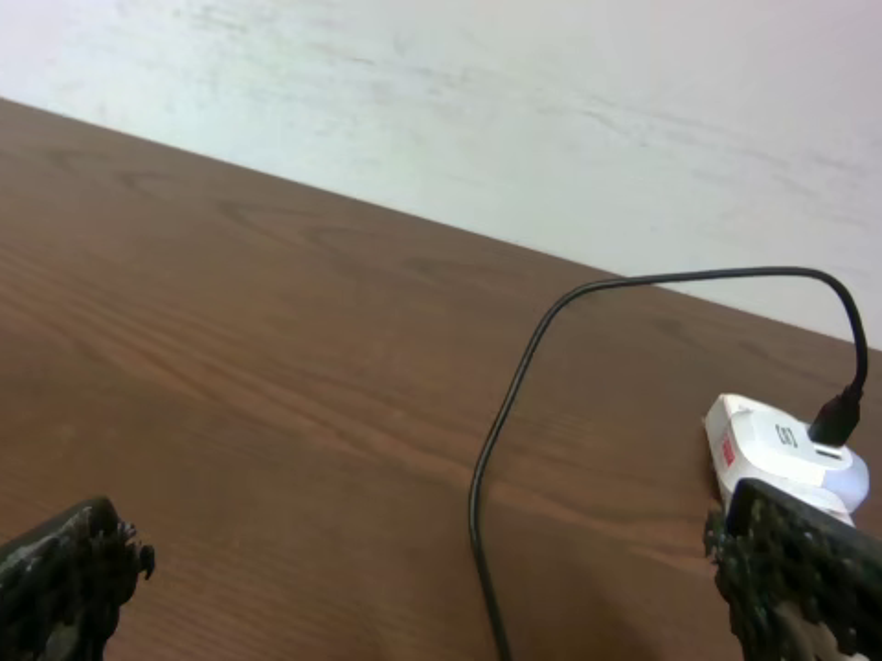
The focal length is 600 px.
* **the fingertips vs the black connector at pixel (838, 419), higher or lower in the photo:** lower
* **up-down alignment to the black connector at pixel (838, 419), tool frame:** down: 10.3 cm
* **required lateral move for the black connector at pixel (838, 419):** right
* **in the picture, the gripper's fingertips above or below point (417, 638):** above
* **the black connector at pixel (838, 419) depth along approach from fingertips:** 19.5 cm
